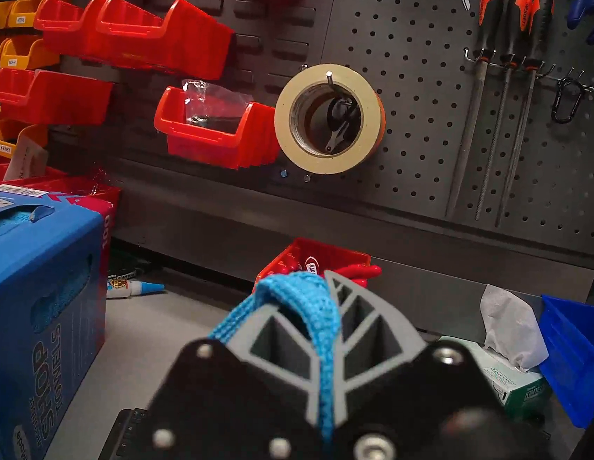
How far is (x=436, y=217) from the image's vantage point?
44.5 cm

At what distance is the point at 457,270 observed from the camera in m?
0.46

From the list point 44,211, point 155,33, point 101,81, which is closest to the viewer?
point 44,211

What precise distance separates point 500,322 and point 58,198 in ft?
1.76

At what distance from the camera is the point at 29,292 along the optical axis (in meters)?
0.23

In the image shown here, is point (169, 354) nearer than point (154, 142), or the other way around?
point (169, 354)

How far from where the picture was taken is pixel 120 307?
1.679 ft

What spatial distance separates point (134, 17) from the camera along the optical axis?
38.7cm

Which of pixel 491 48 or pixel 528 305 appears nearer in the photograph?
pixel 491 48

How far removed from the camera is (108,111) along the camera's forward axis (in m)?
0.55

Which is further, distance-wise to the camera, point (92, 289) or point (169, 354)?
point (169, 354)

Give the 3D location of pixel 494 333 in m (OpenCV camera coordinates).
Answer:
(0.253, 0.137, 0.415)

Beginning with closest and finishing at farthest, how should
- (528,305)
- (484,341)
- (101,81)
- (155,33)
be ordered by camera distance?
1. (155,33)
2. (528,305)
3. (484,341)
4. (101,81)

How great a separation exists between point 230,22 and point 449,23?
0.31m

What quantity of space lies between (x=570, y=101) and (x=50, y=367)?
627 millimetres

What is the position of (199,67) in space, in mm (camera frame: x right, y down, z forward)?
(-131, -210, 424)

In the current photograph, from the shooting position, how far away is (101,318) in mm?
391

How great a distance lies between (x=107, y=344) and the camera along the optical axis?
425 mm

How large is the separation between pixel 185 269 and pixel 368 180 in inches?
15.62

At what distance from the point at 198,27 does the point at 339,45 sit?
188 mm

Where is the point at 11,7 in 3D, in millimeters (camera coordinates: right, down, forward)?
(-532, -388, 494)

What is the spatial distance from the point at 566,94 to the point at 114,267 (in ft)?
2.44

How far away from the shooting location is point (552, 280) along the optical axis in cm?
43.5
